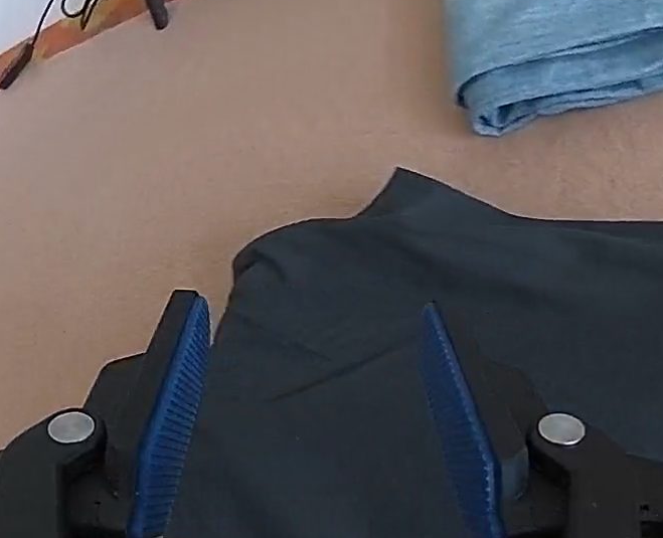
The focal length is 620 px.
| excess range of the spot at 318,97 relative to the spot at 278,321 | 10cm. |
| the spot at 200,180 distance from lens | 38cm. |
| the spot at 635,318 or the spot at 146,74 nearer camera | The spot at 635,318. |
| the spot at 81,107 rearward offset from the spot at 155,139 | 8cm. |
